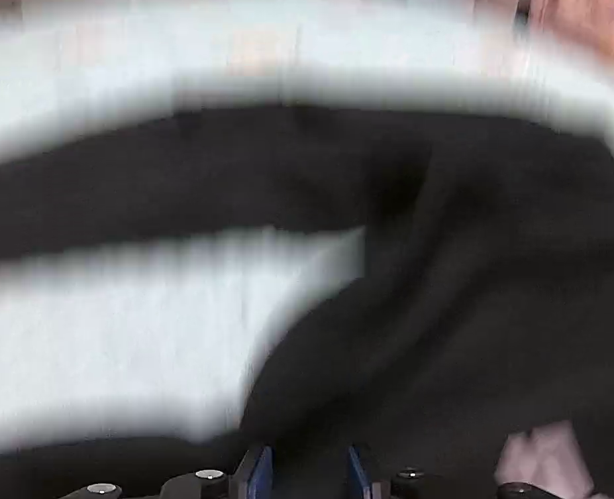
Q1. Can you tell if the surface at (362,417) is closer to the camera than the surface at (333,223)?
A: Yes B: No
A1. A: Yes

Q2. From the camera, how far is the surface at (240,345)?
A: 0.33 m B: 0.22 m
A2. B: 0.22 m

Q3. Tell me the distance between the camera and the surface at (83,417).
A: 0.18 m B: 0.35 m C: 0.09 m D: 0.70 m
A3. A: 0.18 m

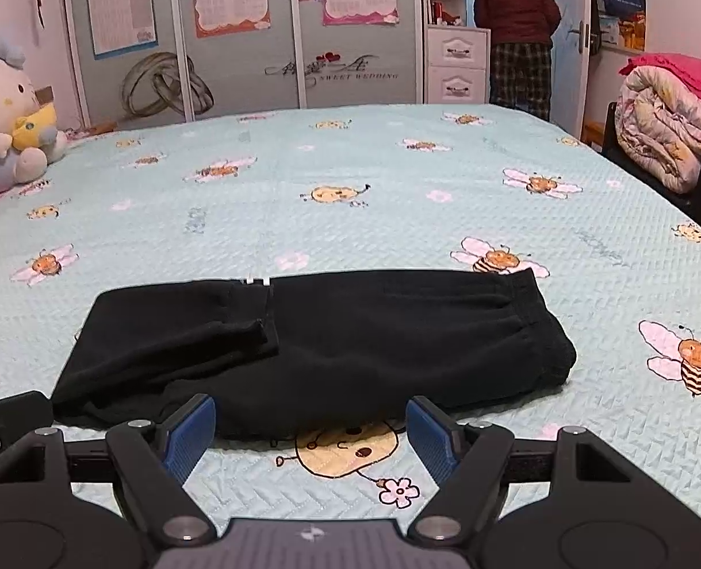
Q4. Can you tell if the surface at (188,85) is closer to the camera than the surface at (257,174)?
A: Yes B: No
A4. B: No

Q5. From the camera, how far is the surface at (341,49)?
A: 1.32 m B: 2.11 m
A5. B: 2.11 m

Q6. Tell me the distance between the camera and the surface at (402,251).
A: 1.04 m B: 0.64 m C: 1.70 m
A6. B: 0.64 m

